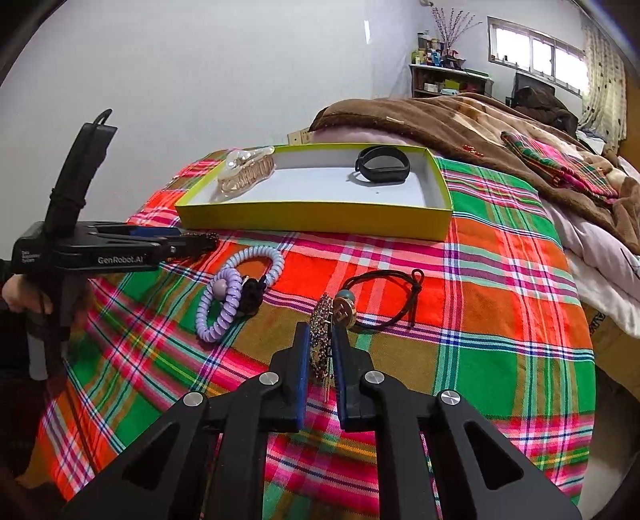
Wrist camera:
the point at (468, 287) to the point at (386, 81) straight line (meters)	2.01
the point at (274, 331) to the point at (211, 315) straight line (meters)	0.05
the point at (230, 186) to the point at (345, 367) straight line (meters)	0.27
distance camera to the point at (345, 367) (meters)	0.08
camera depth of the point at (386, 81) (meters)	1.46
